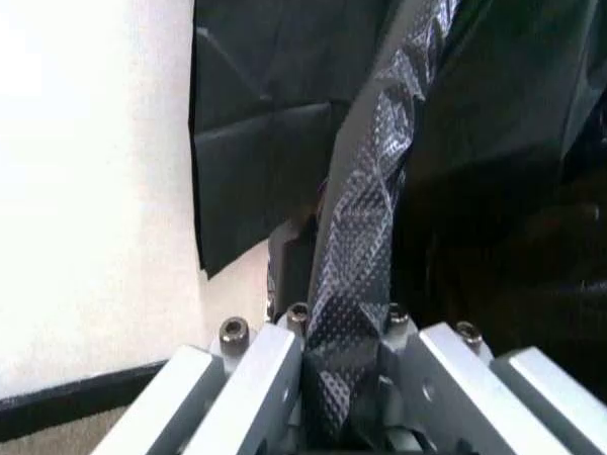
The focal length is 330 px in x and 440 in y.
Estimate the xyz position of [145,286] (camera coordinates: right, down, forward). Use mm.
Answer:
(-187, 53, 383)

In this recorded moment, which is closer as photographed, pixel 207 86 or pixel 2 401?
pixel 207 86

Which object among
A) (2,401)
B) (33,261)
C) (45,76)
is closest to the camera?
(45,76)

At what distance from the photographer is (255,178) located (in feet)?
1.09

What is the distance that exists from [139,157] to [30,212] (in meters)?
0.10

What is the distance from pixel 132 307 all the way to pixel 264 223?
18.1cm

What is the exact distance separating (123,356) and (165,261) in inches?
4.79

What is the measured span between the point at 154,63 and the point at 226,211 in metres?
0.12

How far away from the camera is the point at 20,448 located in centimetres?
38.9

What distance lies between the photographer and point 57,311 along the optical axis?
1.145 ft

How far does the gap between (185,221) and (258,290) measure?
0.13 meters

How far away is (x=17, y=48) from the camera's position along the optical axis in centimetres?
24.3

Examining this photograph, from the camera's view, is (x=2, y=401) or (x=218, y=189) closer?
(x=218, y=189)

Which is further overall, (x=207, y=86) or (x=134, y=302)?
(x=134, y=302)

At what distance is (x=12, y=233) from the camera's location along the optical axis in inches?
11.49

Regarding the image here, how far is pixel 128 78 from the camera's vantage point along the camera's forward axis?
28.1 cm

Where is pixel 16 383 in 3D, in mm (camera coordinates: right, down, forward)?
(-334, 136, 370)

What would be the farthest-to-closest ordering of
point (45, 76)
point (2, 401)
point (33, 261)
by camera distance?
point (2, 401)
point (33, 261)
point (45, 76)

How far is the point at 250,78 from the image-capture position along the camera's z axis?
288 mm

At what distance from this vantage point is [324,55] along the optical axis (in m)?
0.33

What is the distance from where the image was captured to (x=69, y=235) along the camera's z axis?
31.7 centimetres

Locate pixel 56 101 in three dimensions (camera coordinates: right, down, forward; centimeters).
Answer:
(-20.4, -7.8, 26.5)

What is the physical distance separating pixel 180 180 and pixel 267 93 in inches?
4.71
